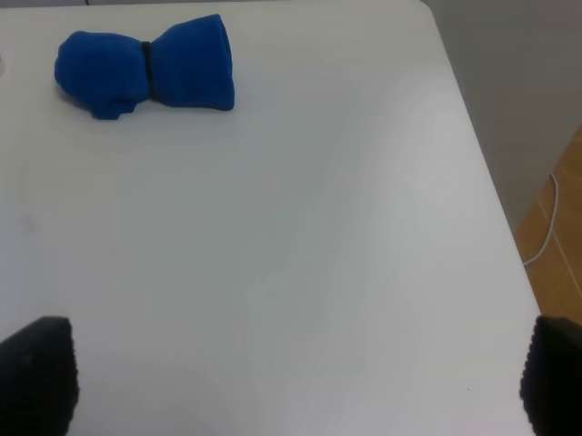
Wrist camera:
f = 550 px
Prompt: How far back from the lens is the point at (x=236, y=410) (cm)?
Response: 35.5

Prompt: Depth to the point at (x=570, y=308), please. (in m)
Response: 1.266

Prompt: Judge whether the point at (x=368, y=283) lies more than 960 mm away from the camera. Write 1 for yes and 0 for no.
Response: 0

